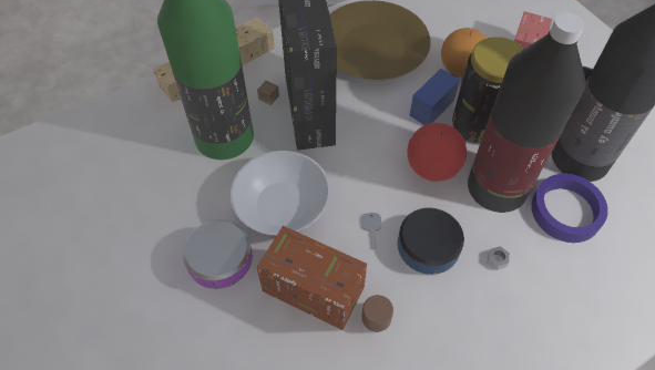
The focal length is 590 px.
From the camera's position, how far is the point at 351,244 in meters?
0.800

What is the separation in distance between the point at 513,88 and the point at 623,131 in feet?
0.689

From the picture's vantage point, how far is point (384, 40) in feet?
3.290

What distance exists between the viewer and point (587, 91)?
748 mm

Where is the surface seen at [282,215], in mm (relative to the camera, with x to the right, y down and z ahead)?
(-62, 42, 819)

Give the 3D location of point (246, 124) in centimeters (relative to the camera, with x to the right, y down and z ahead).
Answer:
(-11.5, -8.6, 84.7)

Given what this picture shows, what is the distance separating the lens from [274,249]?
0.714m

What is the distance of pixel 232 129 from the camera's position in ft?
2.703

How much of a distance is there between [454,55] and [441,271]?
35.0cm

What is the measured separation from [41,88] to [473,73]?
181.1 centimetres

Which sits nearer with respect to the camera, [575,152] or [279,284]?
[279,284]

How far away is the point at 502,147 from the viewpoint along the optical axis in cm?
71.6

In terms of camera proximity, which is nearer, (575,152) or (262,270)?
(262,270)

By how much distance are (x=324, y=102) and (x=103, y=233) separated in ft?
1.127

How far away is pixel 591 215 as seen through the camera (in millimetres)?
822

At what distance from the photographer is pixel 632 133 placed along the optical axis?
29.97 inches

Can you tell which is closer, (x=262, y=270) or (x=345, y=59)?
(x=262, y=270)
